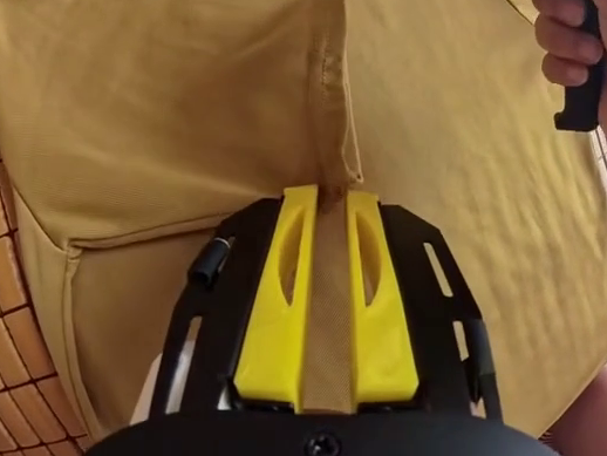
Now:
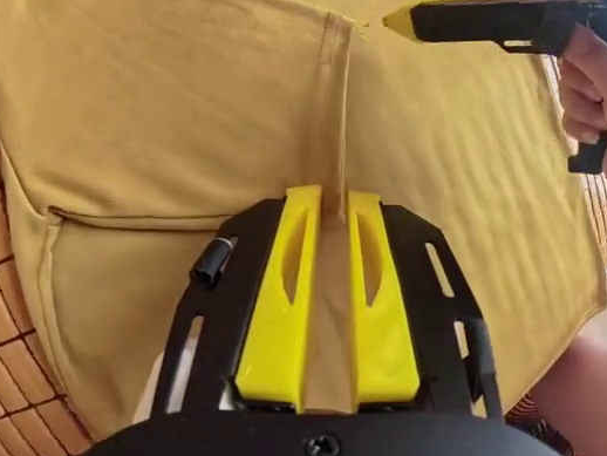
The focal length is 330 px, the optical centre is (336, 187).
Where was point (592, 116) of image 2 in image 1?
moved
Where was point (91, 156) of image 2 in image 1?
[108, 195]
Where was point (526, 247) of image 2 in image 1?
[552, 289]
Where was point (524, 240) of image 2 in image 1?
[550, 282]
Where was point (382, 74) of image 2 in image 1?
[411, 111]
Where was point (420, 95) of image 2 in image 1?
[449, 133]
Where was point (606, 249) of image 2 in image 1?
out of view
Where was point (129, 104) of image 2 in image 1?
[146, 142]
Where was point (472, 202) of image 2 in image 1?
[499, 245]
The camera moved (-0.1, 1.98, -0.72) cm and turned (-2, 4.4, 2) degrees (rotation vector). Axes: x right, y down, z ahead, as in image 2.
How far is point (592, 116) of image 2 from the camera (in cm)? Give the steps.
Same point in image 1: it moved, so can't triangulate
Depth ≈ 15.2 cm
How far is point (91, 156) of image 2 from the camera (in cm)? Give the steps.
Same point in image 1: (108, 195)
Lens distortion: too large to triangulate
Depth ≈ 14.7 cm
